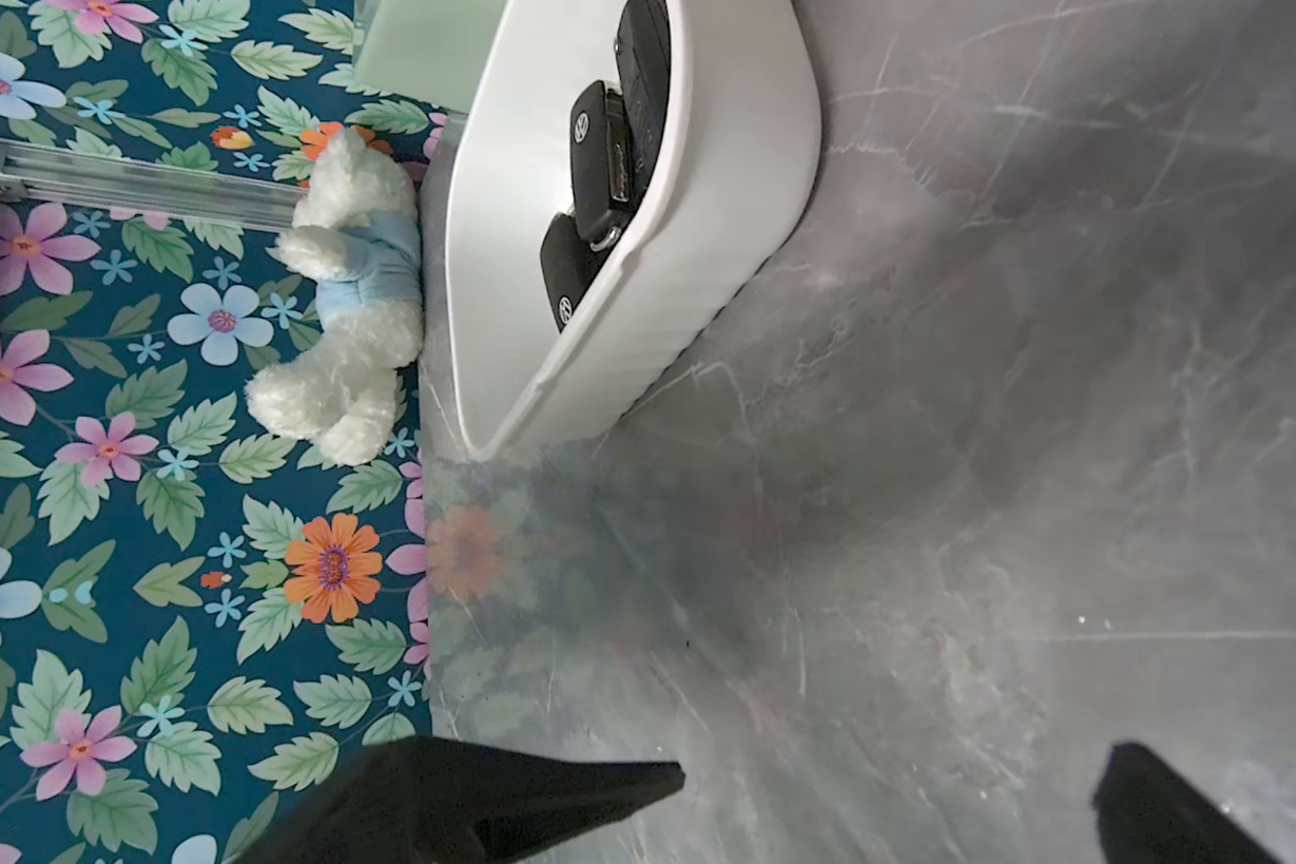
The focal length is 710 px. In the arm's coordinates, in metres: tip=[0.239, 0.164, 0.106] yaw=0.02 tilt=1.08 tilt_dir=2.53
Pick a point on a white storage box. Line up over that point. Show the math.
White storage box: pixel (741, 93)
Where the gripper would land: (1132, 660)
Gap right in the image ≈ -0.077 m
Gap up in the image ≈ 0.134 m
Image right, in the arm's axes = (cos(yaw), sin(yaw)) = (cos(0.02), sin(0.02)) = (1.000, 0.020)
Image up, in the arm's axes = (-sin(yaw), cos(yaw)) = (-0.020, 1.000)
Move = gap right × image right + gap up × image up = -0.077 × (1.000, 0.020) + 0.134 × (-0.020, 1.000) = (-0.080, 0.132) m
Goal = tip + move = (0.239, 0.164) + (-0.080, 0.132) = (0.159, 0.296) m
Distance to move = √((-0.080)² + 0.132²) = 0.154 m
Lined up already (within 0.02 m)? 0.154 ≥ 0.02, so no
